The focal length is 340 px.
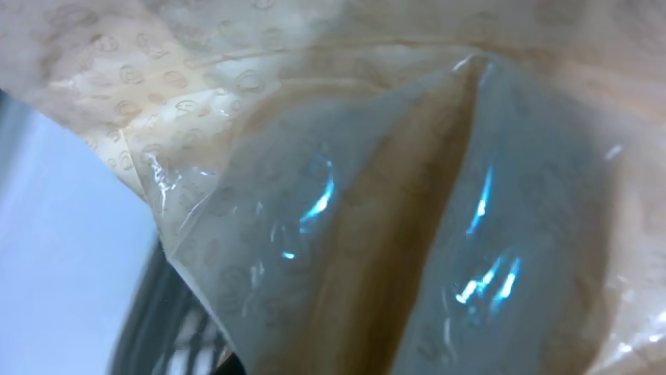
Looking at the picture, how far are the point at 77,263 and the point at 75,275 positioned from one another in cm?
1.1

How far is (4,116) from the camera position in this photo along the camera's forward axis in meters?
0.33

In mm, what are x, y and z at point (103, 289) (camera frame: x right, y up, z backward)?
(-207, -91, -299)

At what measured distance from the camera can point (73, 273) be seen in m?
0.30

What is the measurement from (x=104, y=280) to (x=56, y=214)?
78 millimetres

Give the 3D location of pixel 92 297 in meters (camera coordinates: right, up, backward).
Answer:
(-0.217, -0.098, -0.299)

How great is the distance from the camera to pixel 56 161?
31.8cm

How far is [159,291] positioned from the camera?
295 mm

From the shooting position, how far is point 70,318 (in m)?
0.30

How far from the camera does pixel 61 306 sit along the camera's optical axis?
29.9 centimetres

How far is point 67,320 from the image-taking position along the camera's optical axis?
0.30m

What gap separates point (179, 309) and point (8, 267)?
0.16 meters

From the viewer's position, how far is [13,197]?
1.026ft

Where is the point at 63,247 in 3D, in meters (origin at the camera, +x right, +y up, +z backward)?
(-0.246, -0.054, -0.304)

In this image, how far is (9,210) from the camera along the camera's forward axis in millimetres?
310

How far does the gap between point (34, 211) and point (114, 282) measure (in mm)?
103

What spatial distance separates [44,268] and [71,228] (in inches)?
1.63
